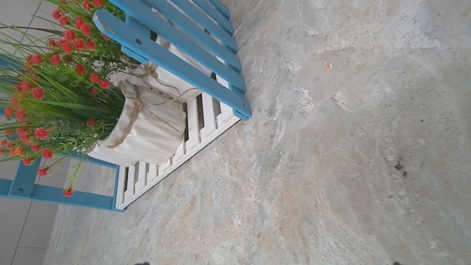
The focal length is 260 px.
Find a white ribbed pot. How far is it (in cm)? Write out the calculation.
Pixel: (145, 138)
Opposite edges: (117, 121), (178, 145)
Span in the image = √((178 - 117)² + (145 - 121)²) = 66 px
Physical span ≈ 7.9 cm
Depth = focal length × physical span / span in the image = 260 × 7.9 / 66 = 31.1 cm
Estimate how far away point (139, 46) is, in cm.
21.3
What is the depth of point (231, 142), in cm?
32.1
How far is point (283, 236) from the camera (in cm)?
23.4
